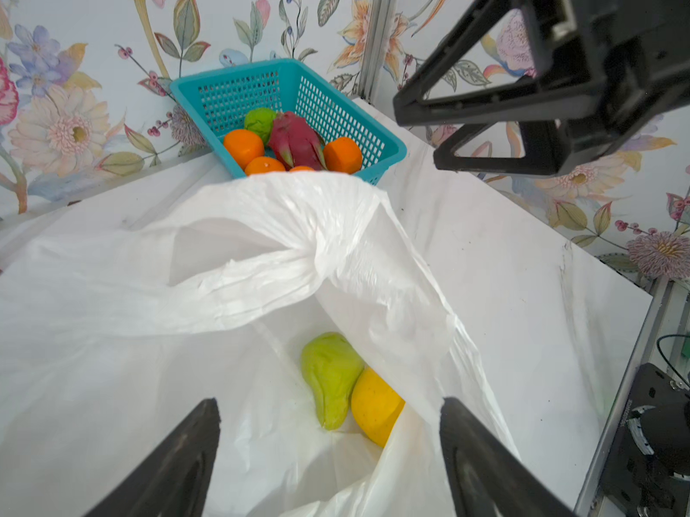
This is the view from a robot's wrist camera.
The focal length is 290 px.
The difference in camera distance, the dragon fruit at (x=295, y=139) minus pixel (x=246, y=209), is 329 millimetres.
The 3D distance between the dragon fruit at (x=295, y=139) and the yellow fruit at (x=376, y=412) comes to 389 millimetres.
A straight line from the green fruit at (x=330, y=376) to pixel (x=615, y=136) would be 274 millimetres long.
The depth at the green fruit at (x=330, y=376) is 303 millimetres.
The depth of the yellow fruit at (x=376, y=412) is 293 millimetres.
The vector from pixel (x=5, y=85) to pixel (x=64, y=34) has a length of 96 millimetres.
